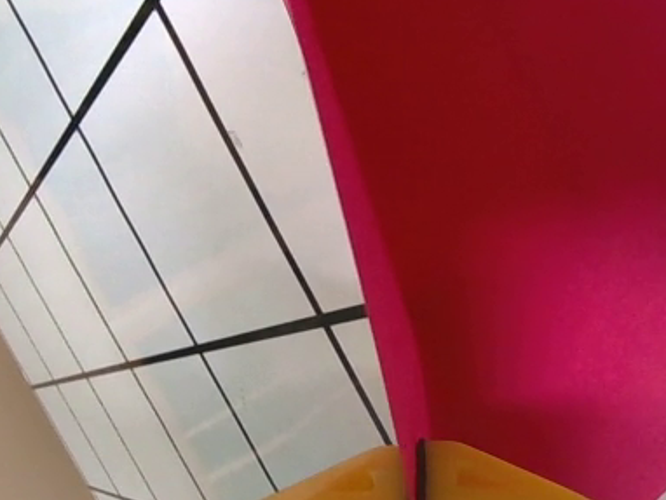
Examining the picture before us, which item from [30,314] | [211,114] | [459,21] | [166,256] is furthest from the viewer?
[30,314]

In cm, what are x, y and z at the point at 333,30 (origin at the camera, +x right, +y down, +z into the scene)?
(0.0, -4.2, 13.0)

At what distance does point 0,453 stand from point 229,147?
0.55 meters

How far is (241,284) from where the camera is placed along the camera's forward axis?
0.23 meters

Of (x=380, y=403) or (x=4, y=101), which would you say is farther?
(x=4, y=101)

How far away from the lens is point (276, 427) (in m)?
0.26

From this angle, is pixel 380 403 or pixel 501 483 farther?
pixel 380 403

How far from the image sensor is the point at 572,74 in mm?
101

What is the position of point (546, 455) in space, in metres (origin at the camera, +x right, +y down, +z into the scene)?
(0.041, 0.040, 0.131)

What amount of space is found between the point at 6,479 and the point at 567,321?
0.63 m

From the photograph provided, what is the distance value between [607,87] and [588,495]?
0.255ft

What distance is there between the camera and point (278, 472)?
276 mm

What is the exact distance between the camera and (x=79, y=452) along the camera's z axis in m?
0.59

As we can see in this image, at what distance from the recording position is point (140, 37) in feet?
0.67

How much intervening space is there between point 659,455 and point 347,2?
0.325 ft

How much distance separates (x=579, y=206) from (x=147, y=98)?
153 millimetres

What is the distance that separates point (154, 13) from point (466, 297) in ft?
0.40

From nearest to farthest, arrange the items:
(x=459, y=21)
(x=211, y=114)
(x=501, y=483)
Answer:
(x=501, y=483) < (x=459, y=21) < (x=211, y=114)

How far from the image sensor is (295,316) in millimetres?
209

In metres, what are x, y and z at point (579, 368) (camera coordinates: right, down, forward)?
(0.044, 0.021, 0.119)

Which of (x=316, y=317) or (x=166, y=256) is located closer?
(x=316, y=317)

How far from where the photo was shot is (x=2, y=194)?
0.41 meters

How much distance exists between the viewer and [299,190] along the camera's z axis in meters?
0.18
